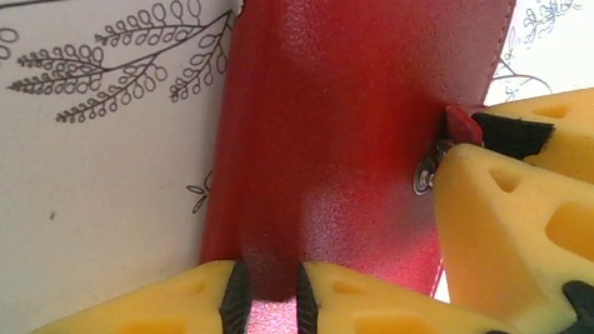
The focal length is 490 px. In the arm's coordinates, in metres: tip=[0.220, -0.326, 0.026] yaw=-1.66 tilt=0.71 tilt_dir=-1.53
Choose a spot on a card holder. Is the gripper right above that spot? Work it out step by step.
Card holder: at (358, 80)
Where the gripper would land: (271, 282)
Gap right in the image ≈ 0.020 m
Gap up in the image ≈ 0.038 m
Image right, in the arm's axes = (cos(yaw), sin(yaw)) = (cos(-1.66), sin(-1.66)) = (-0.089, -0.996)
Image up, in the arm's axes = (-sin(yaw), cos(yaw)) = (0.996, -0.089)
Move = gap right * image right + gap up * image up = 0.020 * (-0.089, -0.996) + 0.038 * (0.996, -0.089) = (0.036, -0.023) m
Goal = tip + move = (0.220, -0.326) + (0.036, -0.023) = (0.256, -0.349) m
Distance to move = sqrt(0.036^2 + (-0.023)^2) = 0.043 m
Lined up (within 0.02 m)? 0.043 >= 0.02, so no
